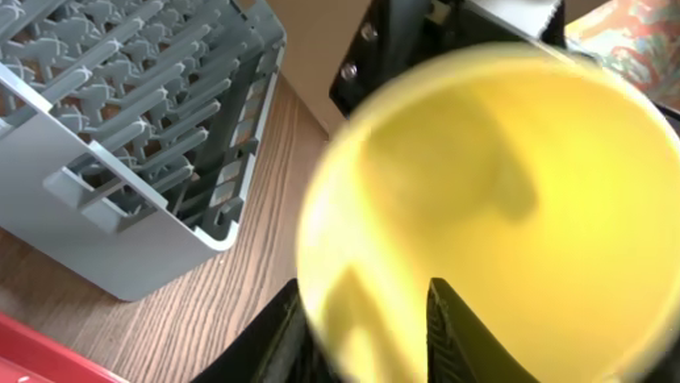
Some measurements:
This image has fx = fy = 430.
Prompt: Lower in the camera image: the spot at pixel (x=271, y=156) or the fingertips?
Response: The fingertips

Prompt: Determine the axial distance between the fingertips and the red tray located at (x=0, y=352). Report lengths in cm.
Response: 10cm

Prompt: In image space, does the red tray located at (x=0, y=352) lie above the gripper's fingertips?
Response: No

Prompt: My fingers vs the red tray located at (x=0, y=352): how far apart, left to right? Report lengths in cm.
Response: Left 22cm

